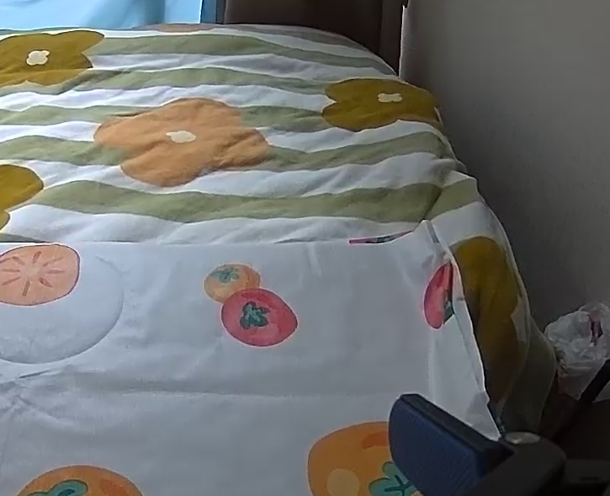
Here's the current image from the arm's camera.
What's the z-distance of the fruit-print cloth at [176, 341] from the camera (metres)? 0.472 metres
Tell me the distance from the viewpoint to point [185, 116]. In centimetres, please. 111.2 centimetres
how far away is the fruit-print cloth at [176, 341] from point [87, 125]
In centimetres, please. 71.4 centimetres
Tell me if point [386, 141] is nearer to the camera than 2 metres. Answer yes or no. yes
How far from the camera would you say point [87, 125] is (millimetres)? 1058 millimetres
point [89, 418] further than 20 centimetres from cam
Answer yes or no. yes
